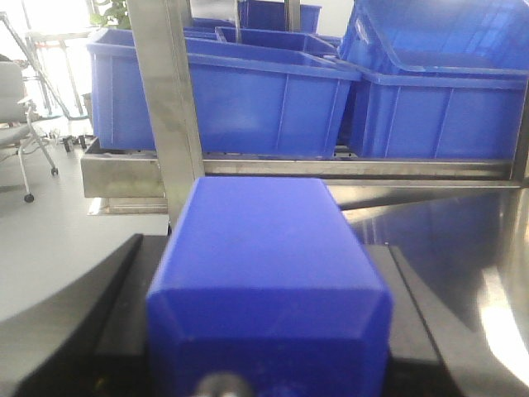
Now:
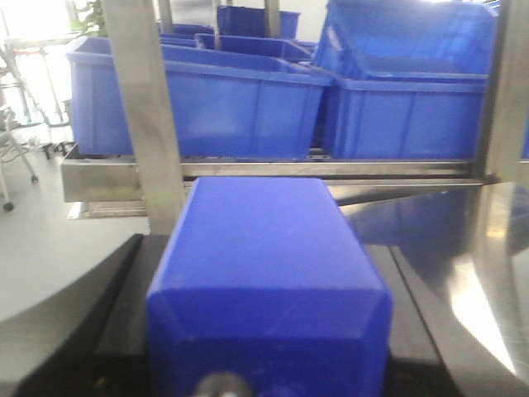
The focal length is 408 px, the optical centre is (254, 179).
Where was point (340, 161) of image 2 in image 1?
[368, 160]
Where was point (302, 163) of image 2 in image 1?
[329, 161]
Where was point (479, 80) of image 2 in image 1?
[519, 76]
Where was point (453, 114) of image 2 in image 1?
[489, 112]
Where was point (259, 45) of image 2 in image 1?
[281, 38]
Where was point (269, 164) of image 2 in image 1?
[293, 161]
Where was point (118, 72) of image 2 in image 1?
[140, 64]
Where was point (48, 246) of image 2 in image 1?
[66, 239]
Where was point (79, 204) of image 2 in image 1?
[99, 200]
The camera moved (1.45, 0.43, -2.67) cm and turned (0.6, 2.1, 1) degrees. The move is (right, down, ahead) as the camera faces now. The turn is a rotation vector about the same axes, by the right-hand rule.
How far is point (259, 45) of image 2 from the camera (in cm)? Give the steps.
Same point in image 1: (281, 38)
Lens distortion: small
Corrected for the turn = (281, 38) rotated by (-0.6, -2.1, -1) degrees = (264, 43)
Parallax in x = 264 - 259 = 5 px, too small to triangulate
Depth by eye ≈ 141.6 cm
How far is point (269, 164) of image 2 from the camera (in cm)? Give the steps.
Same point in image 1: (293, 161)
Lens distortion: small
Corrected for the turn = (293, 161) rotated by (-0.6, -2.1, -1) degrees = (278, 165)
Parallax in x = 278 - 269 = 9 px, too small to triangulate
Depth by eye ≈ 73.8 cm
